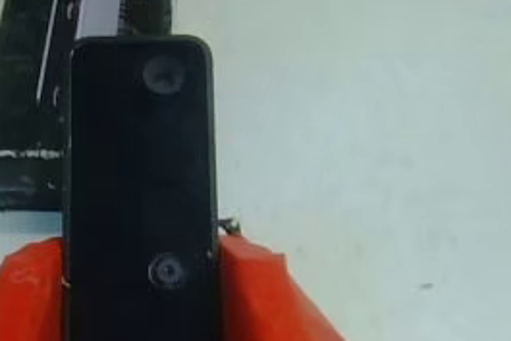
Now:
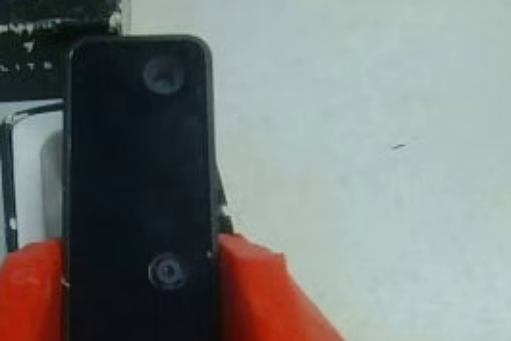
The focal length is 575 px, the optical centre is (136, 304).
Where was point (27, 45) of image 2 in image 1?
hidden
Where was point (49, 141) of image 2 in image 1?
hidden
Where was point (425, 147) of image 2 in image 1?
[451, 289]
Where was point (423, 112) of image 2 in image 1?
[449, 253]
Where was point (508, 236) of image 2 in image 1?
out of view
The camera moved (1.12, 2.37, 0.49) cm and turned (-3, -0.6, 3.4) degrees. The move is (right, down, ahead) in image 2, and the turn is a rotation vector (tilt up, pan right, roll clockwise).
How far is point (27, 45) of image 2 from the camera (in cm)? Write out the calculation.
Same point in image 1: hidden, so can't triangulate
Depth by eye ≈ 15.1 cm
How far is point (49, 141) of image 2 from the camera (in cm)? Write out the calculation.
Same point in image 1: hidden, so can't triangulate
Depth by eye ≈ 13.5 cm
